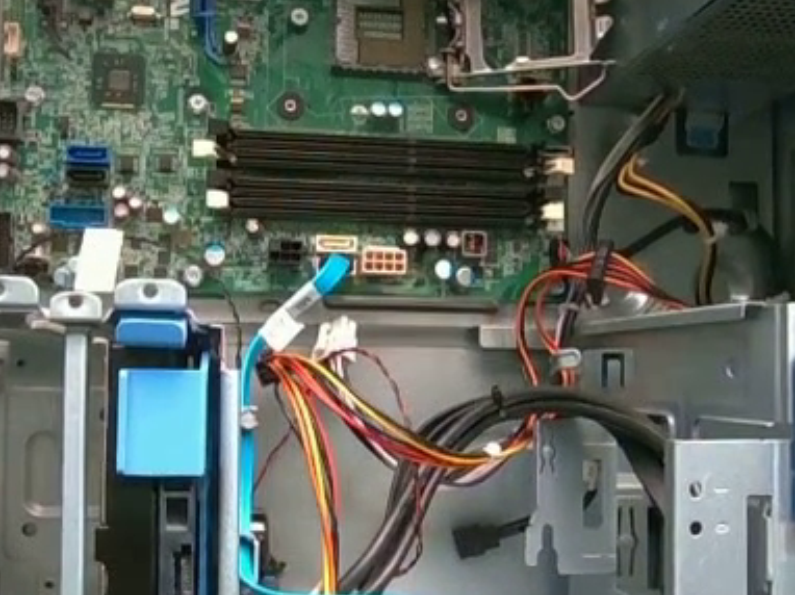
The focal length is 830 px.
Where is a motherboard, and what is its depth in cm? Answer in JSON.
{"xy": [254, 80], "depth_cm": 35.1}
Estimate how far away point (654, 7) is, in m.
0.313
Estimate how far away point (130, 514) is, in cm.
20.5
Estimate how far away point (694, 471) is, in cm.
21.7
